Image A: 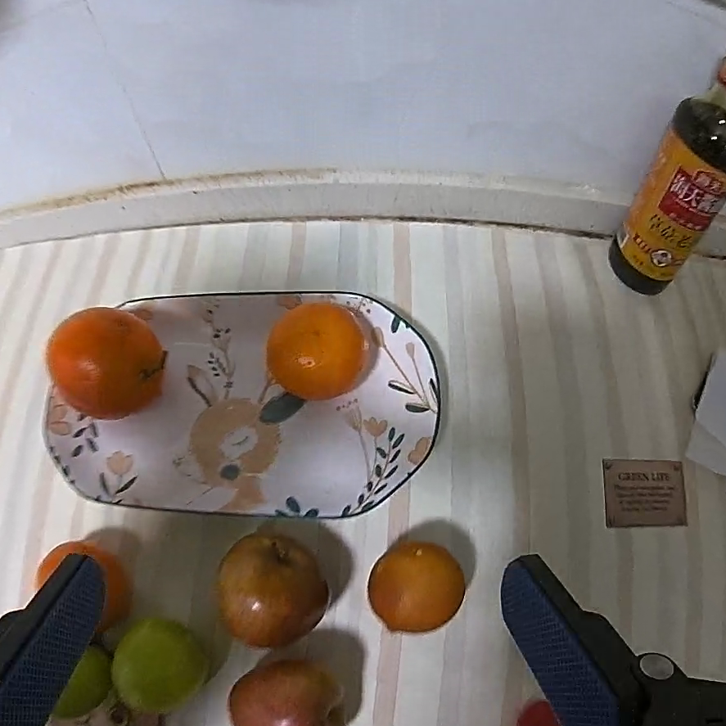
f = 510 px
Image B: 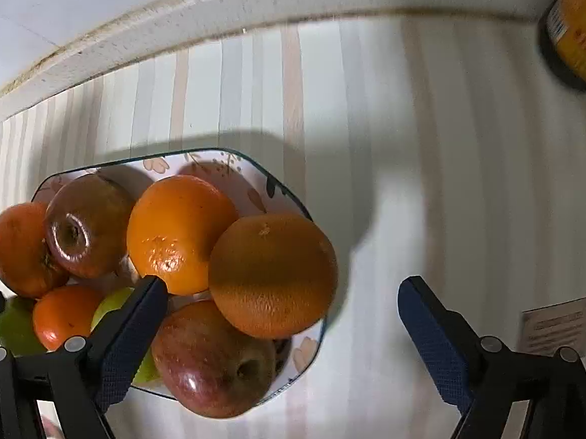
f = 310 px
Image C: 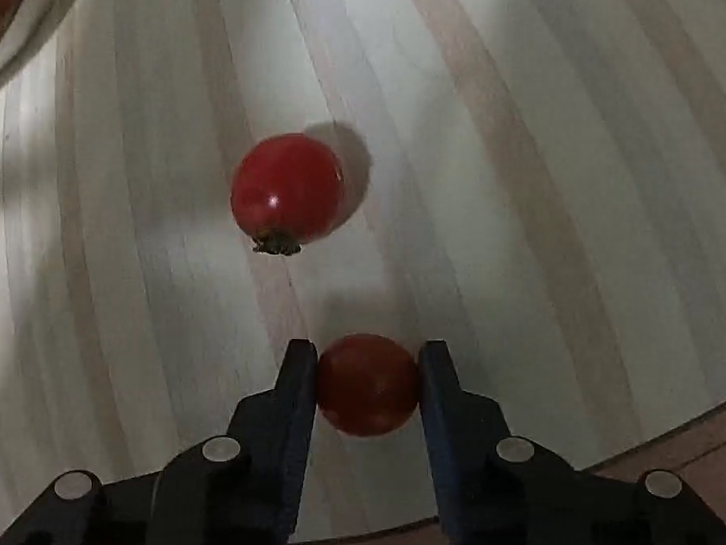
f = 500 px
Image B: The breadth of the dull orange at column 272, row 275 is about 2 inches.
